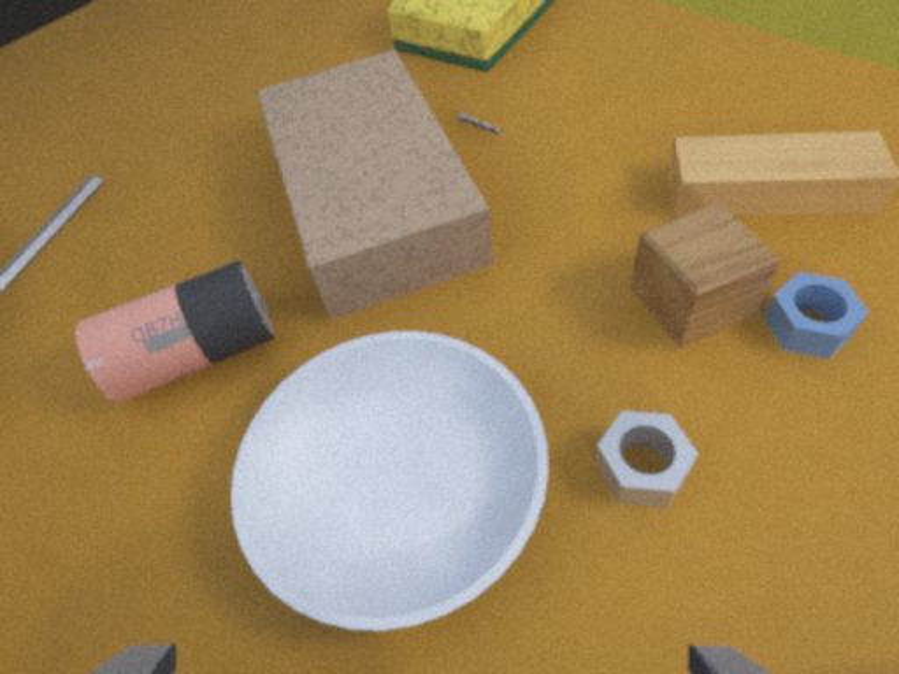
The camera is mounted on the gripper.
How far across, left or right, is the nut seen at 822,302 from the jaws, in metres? Right: 0.140 metres
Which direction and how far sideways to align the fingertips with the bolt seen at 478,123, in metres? Right: 0.021 metres
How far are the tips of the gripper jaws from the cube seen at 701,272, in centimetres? ~15.0 centimetres
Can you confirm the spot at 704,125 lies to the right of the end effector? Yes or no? Yes
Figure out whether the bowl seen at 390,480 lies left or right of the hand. Left
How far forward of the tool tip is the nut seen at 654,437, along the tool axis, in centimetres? ~9.0 centimetres
